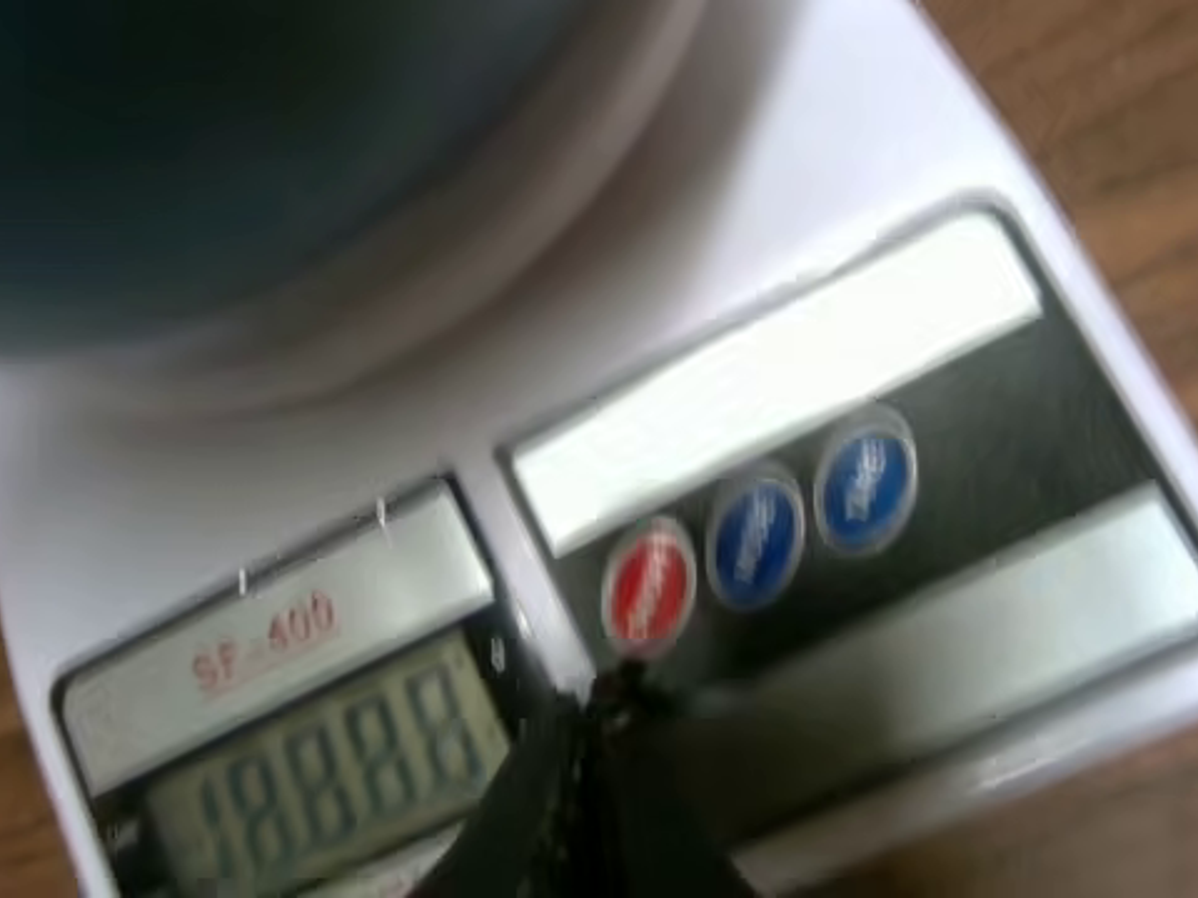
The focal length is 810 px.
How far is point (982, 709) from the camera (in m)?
0.090
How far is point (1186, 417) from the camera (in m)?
0.104
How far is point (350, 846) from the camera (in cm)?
10.4
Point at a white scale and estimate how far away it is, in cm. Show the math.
Location: (328, 552)
Endpoints: (31, 734), (1096, 279)
Span in the image = √((1096 - 31)² + (734 - 279)²) = 1158 px
Physical span ≈ 15.2 cm
Depth = focal length · physical span / span in the image = 810 · 15.2 / 1158 = 10.6 cm
